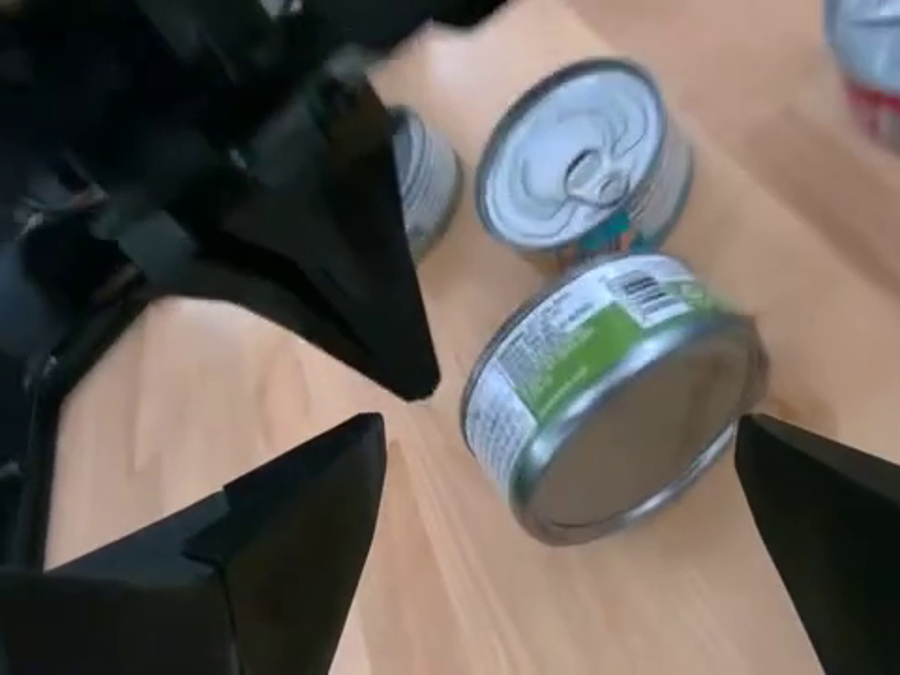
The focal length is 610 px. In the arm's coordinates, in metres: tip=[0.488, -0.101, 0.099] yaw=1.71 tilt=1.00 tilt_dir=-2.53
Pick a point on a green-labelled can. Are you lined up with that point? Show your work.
Green-labelled can: at (612, 392)
Spot straight below the gripper: (743, 537)
Offset right in the image ~ -0.001 m
Offset up in the image ~ 0.020 m
Image right, in the arm's axes = (cos(yaw), sin(yaw)) = (cos(1.71), sin(1.71)) = (-0.139, 0.990)
Image up, in the arm's axes = (-sin(yaw), cos(yaw)) = (-0.990, -0.139)
Move = offset right * image right + offset up * image up = -0.001 * (-0.139, 0.990) + 0.020 * (-0.990, -0.139) = (-0.020, -0.004) m
Target = tip + move = (0.488, -0.101) + (-0.020, -0.004) = (0.468, -0.105) m
Length of the move = sqrt((-0.020)**2 + (-0.004)**2) = 0.02040 m
Lined up (within 0.02 m)? 0.02040 >= 0.02, so no
